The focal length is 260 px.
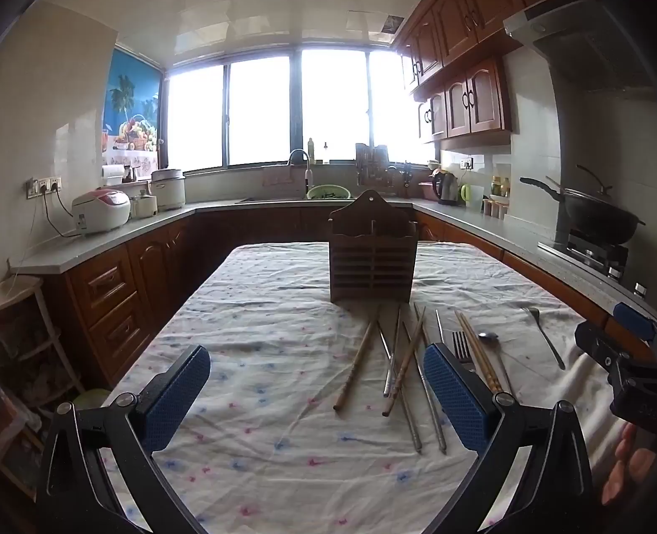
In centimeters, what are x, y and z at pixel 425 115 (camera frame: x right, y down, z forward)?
(79.3, -120.9, 172.4)

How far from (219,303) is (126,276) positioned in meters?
0.813

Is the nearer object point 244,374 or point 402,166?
point 244,374

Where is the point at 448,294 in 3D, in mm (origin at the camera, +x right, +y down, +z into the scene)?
(234, 52, 463)

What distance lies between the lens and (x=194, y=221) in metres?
1.544

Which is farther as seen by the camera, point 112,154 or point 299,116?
point 299,116

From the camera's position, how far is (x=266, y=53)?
1764 millimetres

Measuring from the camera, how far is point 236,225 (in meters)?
1.579

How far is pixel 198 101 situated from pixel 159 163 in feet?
2.368

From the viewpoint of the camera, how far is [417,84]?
1497 mm

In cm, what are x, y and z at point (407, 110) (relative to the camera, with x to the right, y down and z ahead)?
(75.0, -143.9, 200.7)

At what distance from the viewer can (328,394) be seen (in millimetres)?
245

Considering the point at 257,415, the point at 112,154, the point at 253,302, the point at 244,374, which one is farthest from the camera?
the point at 112,154

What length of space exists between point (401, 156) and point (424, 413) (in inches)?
92.21

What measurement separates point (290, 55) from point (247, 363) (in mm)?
2586

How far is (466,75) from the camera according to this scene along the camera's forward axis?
104.6 centimetres

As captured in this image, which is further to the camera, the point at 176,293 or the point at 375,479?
the point at 176,293

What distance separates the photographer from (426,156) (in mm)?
2151

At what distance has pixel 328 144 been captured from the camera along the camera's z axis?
212.5 centimetres

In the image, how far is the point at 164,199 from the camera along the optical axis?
150.4 cm

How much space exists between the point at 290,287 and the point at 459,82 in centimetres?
161.2

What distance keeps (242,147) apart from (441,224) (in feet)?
6.097

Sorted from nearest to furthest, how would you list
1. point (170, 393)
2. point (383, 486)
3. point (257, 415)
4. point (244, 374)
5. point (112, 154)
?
point (170, 393)
point (383, 486)
point (257, 415)
point (244, 374)
point (112, 154)
